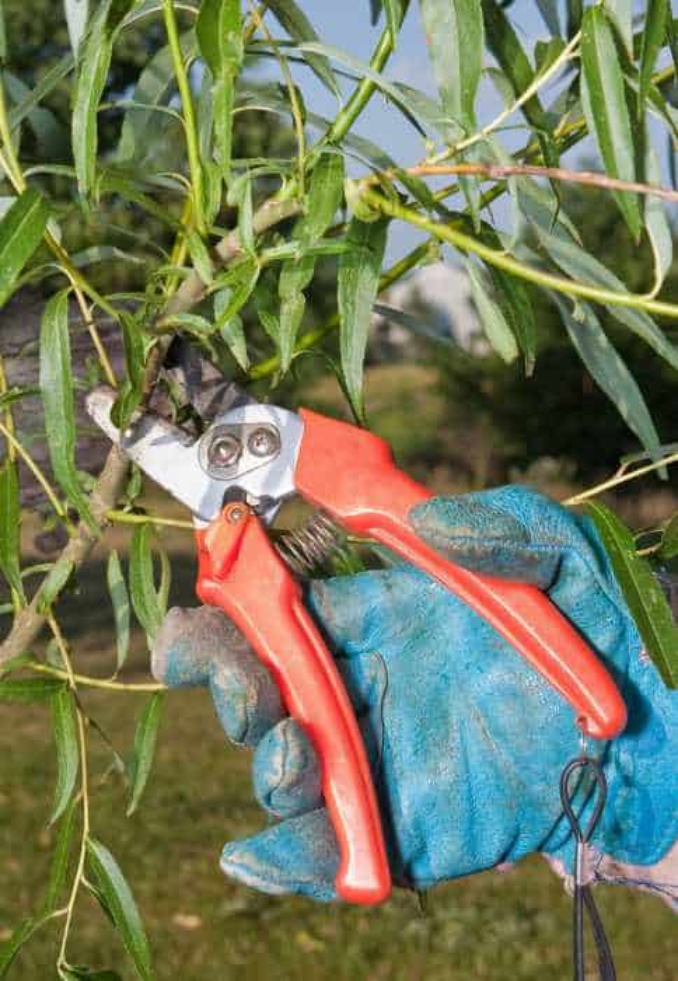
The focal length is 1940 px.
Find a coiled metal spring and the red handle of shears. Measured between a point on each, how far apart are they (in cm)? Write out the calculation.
Coiled metal spring: at (310, 544), depth ≈ 69.8 cm
Red handle of shears: at (300, 685), depth ≈ 65.3 cm
Offset across the image ≈ 4.6 cm
Depth offset = 69.8 − 65.3 = 4.5 cm
Total distance = √(offset across the image² + depth offset²) = √(4.6² + 4.5²) = 6.4 cm
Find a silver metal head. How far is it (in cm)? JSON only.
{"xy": [213, 456], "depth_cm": 70.0}
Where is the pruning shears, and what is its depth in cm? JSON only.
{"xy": [269, 589], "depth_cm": 66.3}
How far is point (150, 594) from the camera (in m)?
0.727
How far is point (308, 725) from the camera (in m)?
0.652
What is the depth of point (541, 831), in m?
0.706
